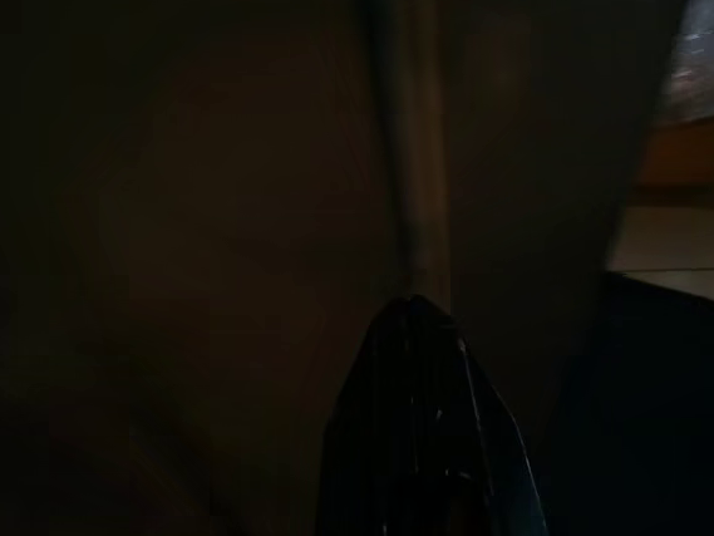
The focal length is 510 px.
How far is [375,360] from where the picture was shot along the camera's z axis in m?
0.083

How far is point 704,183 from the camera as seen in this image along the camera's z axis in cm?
81.7

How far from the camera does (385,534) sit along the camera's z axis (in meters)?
0.062

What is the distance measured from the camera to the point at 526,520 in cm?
6.2

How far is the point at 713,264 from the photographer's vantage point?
35.43 inches
